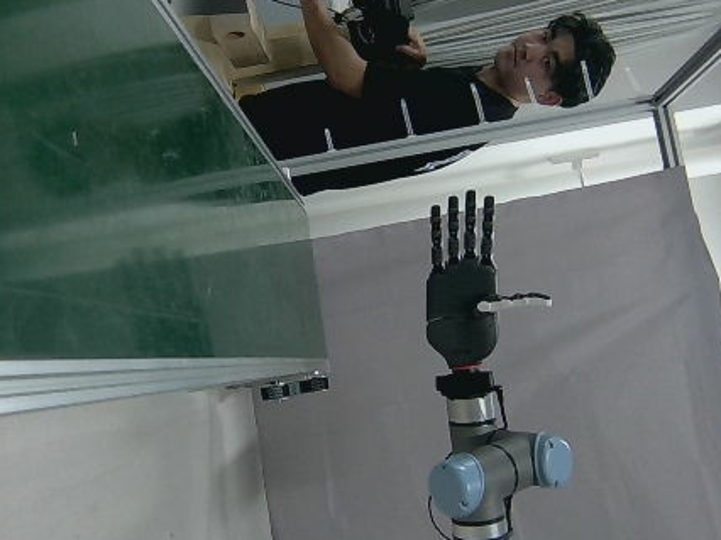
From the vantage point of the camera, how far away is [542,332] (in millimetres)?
1581

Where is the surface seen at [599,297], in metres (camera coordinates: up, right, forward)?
(-0.053, 0.471, 1.575)

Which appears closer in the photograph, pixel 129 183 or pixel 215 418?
pixel 129 183

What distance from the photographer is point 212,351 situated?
0.550 metres

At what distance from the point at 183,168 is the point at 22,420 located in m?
0.289

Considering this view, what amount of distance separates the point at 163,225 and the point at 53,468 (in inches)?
14.00

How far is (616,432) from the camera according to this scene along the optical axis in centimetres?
154.8

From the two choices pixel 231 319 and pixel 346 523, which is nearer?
pixel 231 319

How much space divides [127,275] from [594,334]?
1.313 meters

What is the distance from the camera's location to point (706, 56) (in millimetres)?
1323

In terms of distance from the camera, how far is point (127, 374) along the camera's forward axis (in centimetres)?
37.5

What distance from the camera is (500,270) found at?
1.604 m

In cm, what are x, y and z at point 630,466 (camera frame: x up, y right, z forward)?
(-37.7, 51.7, 154.0)

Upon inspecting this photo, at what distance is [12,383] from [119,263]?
0.436 feet

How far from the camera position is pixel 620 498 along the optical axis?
1.536 meters

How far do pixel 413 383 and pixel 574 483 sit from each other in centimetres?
36.1

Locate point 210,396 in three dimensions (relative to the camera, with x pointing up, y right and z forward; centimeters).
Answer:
(-21.3, -25.1, 129.8)

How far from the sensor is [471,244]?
4.112 ft

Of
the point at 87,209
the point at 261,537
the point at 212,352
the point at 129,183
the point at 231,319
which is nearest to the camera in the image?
the point at 87,209

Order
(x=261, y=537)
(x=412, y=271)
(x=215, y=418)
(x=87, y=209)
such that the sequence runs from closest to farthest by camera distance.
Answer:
(x=87, y=209) → (x=215, y=418) → (x=261, y=537) → (x=412, y=271)

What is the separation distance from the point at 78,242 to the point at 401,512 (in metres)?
1.346

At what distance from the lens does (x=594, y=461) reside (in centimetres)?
154.7

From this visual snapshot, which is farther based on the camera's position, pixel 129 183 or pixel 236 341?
pixel 236 341
